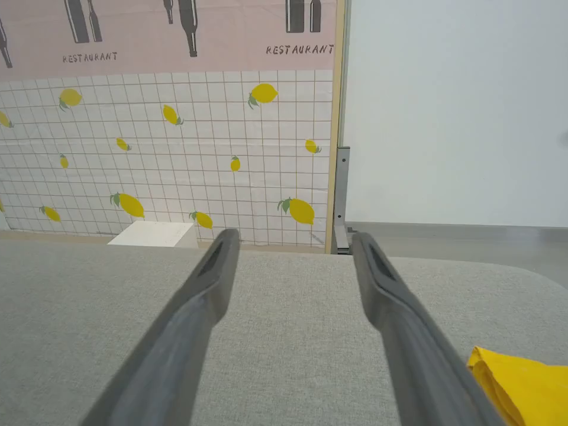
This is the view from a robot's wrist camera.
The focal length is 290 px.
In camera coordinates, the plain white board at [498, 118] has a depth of 36 inches.
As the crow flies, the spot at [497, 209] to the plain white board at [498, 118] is 13 inches.
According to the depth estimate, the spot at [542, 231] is 42 inches from the camera.
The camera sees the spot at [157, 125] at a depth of 35 inches.
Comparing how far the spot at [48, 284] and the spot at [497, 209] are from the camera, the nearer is the spot at [48, 284].
